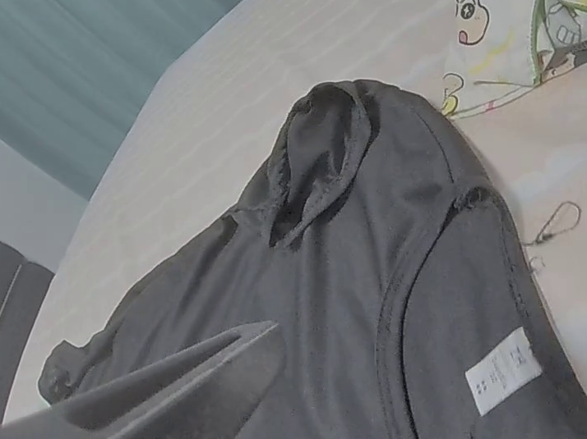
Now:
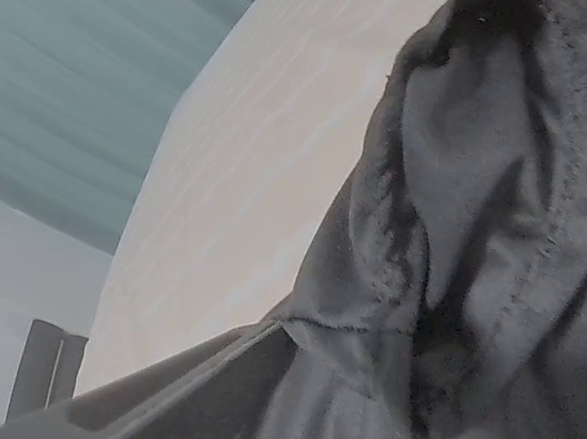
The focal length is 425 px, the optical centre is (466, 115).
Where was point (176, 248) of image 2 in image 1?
[166, 186]
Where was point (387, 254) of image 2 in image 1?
[278, 182]
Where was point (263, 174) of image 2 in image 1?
[236, 144]
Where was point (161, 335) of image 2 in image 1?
[150, 239]
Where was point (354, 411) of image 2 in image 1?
[257, 250]
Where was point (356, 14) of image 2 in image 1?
[309, 50]
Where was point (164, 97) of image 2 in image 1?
[154, 61]
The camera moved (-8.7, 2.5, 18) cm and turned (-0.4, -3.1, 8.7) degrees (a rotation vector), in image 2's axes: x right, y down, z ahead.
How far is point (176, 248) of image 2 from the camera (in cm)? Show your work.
Match in image 1: (166, 186)
Lens distortion: too large to triangulate
Depth by eye ≈ 35.8 cm
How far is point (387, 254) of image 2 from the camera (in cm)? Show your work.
Match in image 1: (278, 182)
Lens distortion: too large to triangulate
Depth by eye ≈ 11.3 cm
